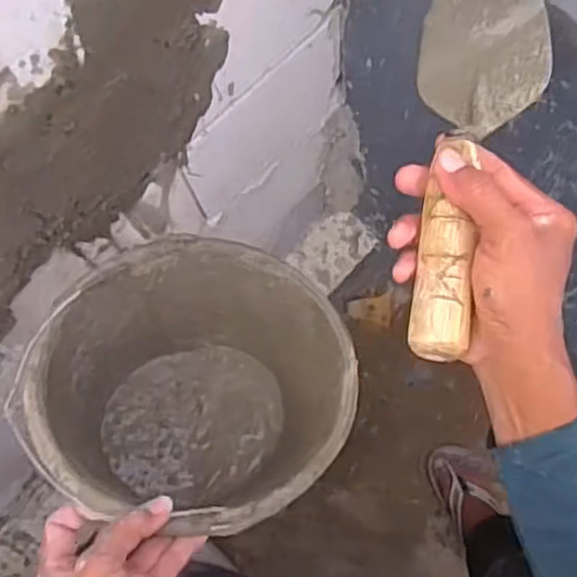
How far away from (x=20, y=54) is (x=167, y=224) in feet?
1.21

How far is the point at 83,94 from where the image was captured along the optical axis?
59.3cm

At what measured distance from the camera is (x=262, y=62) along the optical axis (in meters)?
0.76

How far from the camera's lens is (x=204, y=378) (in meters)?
0.72

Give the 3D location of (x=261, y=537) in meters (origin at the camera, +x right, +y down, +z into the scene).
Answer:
(-0.042, 0.468, 1.381)

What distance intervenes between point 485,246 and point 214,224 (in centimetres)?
63.5

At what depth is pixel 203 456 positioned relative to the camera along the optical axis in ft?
2.26

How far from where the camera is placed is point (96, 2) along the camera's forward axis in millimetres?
530

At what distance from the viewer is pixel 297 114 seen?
929mm

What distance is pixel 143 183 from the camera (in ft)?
2.50

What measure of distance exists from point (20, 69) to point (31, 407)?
25.0cm

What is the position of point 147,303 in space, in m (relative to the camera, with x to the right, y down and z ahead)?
(-0.126, 0.011, 0.667)

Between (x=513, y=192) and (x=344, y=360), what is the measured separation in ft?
0.89

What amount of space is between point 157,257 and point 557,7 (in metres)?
0.42

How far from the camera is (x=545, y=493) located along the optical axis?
378mm

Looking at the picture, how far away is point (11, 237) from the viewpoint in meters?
0.66

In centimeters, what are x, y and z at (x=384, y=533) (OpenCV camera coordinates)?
(19.7, 47.7, 139.3)
